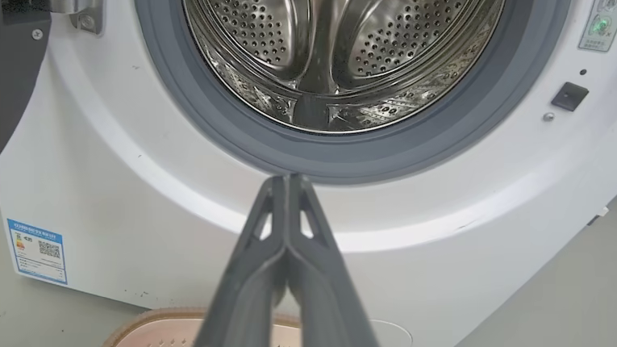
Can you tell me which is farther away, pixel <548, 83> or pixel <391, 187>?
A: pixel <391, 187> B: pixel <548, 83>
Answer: A
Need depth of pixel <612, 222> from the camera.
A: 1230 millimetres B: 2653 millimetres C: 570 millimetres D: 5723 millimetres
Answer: A
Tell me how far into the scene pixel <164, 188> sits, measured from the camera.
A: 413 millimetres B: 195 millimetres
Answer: A
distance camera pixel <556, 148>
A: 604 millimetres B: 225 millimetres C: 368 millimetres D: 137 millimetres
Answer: C
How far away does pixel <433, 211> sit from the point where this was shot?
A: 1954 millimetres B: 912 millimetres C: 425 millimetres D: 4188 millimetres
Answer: C
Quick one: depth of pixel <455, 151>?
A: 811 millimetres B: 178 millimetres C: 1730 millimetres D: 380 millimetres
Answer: D
